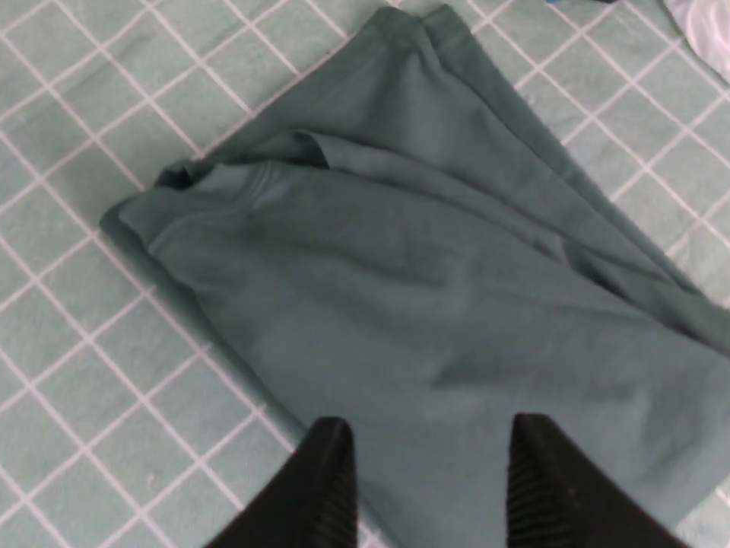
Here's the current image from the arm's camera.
From the look of it, pixel (633,516) is 0.08 m from the camera.
From the look of it, pixel (252,231) is 0.36 m from the camera.
From the look of it, pixel (621,164) is 0.42 m from the camera.
From the look of it, pixel (620,138) is 0.42 m from the camera.
From the look of it, pixel (437,62) is 0.42 m from the camera.
